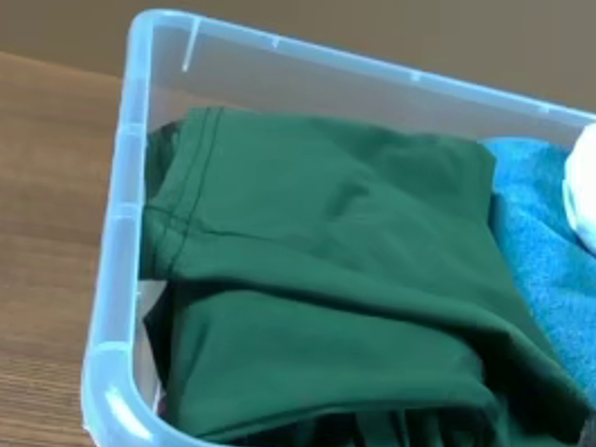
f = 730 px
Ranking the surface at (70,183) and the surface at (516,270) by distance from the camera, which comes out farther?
The surface at (70,183)
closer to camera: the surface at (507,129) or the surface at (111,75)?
The surface at (507,129)
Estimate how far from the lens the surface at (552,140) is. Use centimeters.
42.1 cm
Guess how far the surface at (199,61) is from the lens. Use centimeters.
36.7 cm
